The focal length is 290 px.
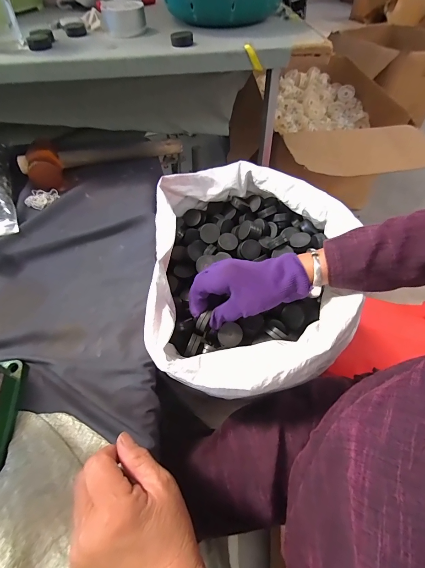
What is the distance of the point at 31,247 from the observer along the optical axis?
0.434m

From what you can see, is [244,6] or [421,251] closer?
[421,251]

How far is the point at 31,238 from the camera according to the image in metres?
0.446

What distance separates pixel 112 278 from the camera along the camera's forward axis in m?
0.412

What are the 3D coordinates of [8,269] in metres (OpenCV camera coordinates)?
(-0.291, -0.021, 0.410)

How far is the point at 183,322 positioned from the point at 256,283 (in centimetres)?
12.1

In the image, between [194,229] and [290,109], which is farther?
[290,109]

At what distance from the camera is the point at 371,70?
1.410 metres

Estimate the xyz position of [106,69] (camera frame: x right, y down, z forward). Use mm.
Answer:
(-156, -314, 421)

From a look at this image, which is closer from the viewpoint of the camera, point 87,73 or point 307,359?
point 307,359

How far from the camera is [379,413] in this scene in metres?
0.220

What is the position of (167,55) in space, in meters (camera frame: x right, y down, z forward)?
(-0.065, -0.330, 0.416)

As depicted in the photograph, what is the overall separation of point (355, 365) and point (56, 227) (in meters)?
0.677

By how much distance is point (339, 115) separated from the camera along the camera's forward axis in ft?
3.881

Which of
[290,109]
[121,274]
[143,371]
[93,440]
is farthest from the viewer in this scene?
[290,109]

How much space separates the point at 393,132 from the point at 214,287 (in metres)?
0.922

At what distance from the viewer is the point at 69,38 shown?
468 millimetres

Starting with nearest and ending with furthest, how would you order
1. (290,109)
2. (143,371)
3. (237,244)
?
(143,371) < (237,244) < (290,109)

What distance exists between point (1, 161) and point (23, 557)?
0.596m

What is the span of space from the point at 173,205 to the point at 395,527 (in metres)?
0.472

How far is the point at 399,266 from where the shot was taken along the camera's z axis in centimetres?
31.7

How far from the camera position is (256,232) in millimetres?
477
